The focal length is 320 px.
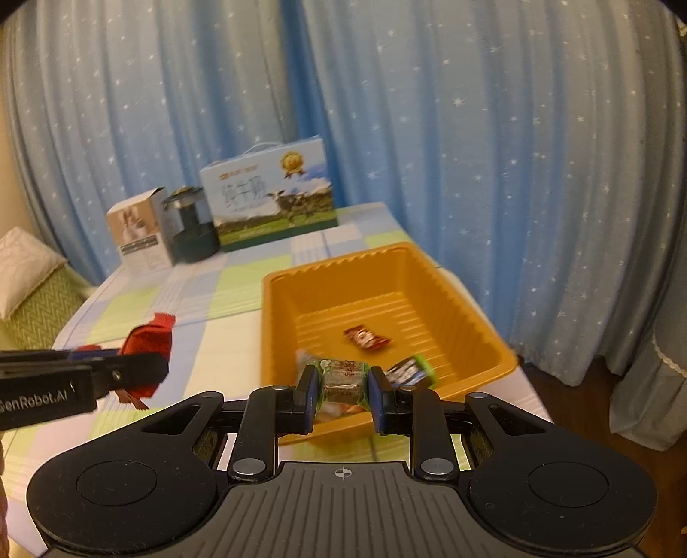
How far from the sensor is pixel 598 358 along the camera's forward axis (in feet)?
3.533

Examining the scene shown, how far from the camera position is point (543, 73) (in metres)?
0.583

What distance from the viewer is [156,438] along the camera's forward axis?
61 mm

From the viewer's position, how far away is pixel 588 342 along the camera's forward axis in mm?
900

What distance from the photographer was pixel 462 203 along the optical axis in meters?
0.829

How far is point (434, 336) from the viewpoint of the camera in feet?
1.224

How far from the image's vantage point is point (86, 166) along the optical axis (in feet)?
3.167

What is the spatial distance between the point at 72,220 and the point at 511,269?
1.865 m

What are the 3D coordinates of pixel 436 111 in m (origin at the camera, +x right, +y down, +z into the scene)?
(0.246, -0.478, 0.711)

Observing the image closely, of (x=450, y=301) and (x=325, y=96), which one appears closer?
(x=450, y=301)

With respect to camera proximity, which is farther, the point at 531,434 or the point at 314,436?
the point at 314,436

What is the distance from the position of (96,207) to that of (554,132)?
5.620 ft

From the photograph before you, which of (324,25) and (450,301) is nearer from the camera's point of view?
(450,301)

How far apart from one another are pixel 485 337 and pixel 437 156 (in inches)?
26.15

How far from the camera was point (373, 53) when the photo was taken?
0.644m

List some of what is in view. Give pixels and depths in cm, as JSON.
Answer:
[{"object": "small green-wrapped candy", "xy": [344, 382], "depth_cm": 13.5}, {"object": "red-wrapped candy", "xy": [366, 338], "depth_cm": 37.1}, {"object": "dark blue-and-green candy", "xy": [410, 370], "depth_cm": 31.1}, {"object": "orange tray", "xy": [430, 275], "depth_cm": 38.2}, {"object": "red packet", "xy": [148, 344], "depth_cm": 16.4}]

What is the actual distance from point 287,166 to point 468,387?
0.574 m

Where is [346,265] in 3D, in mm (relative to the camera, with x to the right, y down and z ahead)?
(7, -43, 447)
